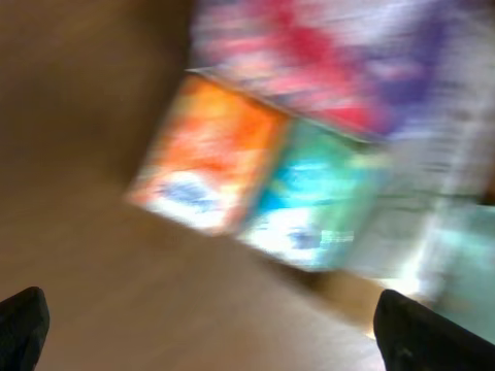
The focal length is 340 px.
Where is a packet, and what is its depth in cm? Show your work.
Position in the image: (202, 173)
Endpoints: (179, 220), (239, 95)
Apparent size = sqrt((239 - 179)^2 + (220 - 95)^2) = 139 px
Physical size: about 7.5 cm
Depth = focal length * physical size / apparent size = 340 * 7.5 / 139 = 18.3 cm
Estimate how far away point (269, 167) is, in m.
0.181
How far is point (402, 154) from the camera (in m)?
0.186
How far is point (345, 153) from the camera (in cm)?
18.4
